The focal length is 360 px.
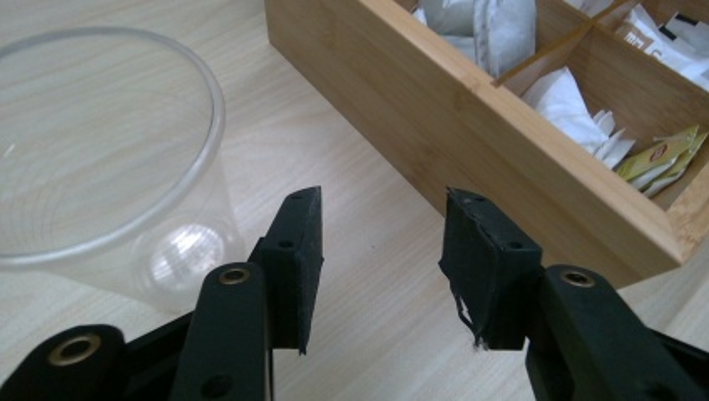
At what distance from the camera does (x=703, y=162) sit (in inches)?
5.03

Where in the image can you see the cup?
(102, 151)

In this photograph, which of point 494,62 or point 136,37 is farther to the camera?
point 494,62

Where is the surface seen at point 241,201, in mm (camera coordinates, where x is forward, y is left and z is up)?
(185, 58, 0)

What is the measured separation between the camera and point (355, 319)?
0.161 metres

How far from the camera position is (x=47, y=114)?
10.7 centimetres

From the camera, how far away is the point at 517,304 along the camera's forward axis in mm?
77

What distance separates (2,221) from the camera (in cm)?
9.6

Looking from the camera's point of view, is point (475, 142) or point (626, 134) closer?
point (475, 142)

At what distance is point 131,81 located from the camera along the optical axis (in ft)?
0.367

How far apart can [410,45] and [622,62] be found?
0.317 feet

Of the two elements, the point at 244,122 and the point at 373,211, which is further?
the point at 244,122

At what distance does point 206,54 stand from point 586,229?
0.761 feet

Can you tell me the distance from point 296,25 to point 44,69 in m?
0.132

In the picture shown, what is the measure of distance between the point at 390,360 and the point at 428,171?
8.8 centimetres

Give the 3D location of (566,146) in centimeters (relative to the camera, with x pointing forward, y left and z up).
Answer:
(12.2, -7.1, 1.8)

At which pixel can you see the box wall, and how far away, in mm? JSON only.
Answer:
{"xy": [469, 126], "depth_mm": 142}

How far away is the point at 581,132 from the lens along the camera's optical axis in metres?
0.143

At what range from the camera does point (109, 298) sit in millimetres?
157
